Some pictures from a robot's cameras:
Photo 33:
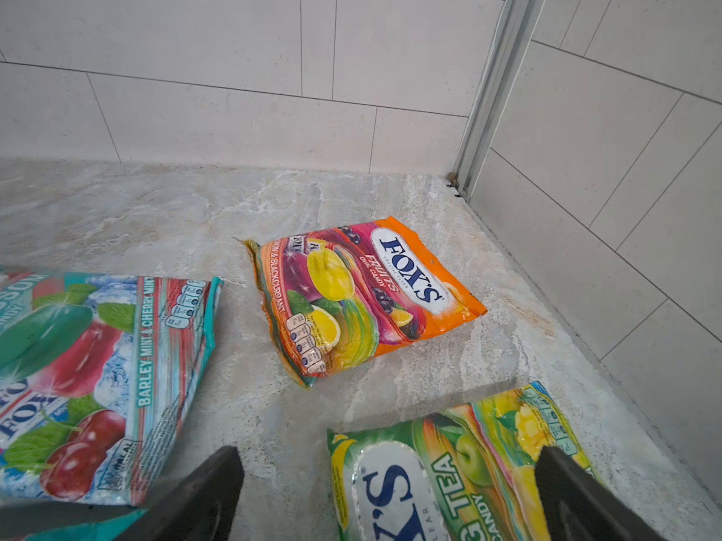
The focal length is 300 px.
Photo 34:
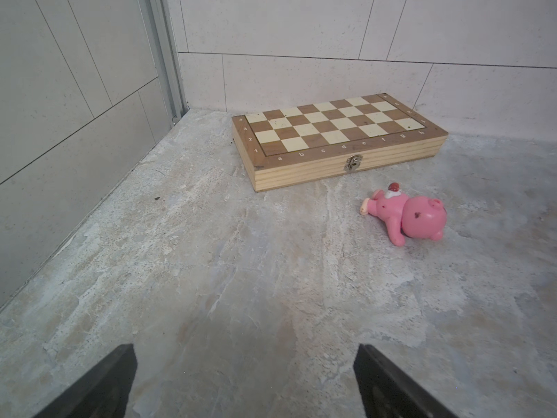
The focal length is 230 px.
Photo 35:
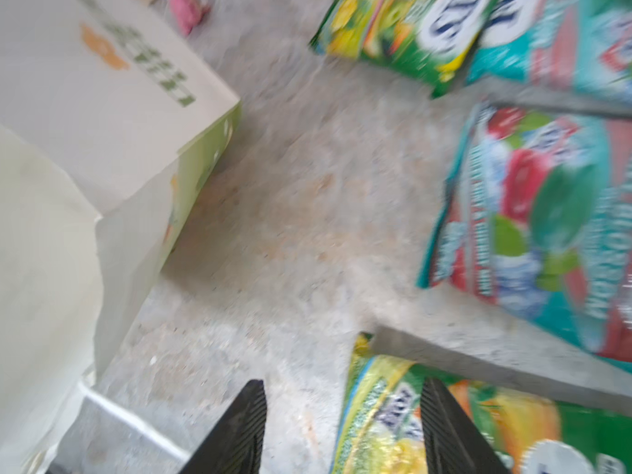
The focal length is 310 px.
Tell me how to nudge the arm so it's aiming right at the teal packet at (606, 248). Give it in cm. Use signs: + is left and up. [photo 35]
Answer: -14.4, 0.1
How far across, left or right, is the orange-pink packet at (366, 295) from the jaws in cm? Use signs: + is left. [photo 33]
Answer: 1.1
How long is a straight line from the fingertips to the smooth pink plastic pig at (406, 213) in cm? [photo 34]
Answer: 18.9
